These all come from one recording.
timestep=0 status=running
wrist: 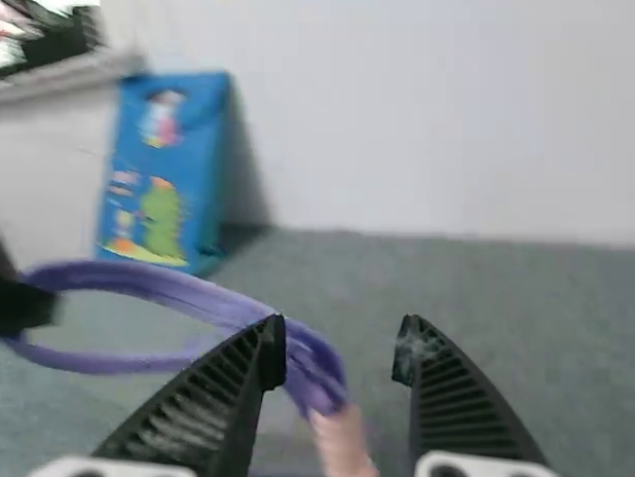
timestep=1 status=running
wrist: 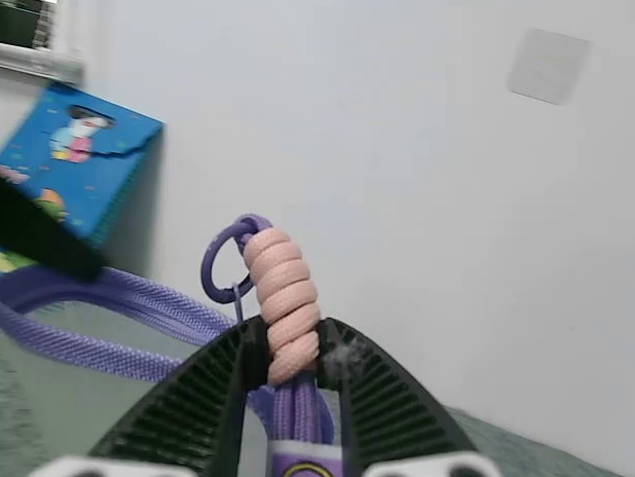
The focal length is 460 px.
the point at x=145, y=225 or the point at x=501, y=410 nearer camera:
the point at x=501, y=410
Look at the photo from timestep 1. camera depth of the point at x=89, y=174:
55.6 centimeters
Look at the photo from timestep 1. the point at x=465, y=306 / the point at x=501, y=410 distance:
11.6 centimeters
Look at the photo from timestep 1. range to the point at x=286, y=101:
51.7 centimeters
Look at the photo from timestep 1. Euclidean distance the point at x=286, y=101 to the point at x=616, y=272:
37.4 centimeters
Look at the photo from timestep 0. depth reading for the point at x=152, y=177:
60.8 centimeters
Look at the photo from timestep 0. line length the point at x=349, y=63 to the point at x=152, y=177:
29.6 centimeters
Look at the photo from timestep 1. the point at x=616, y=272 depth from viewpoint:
43.0 centimeters
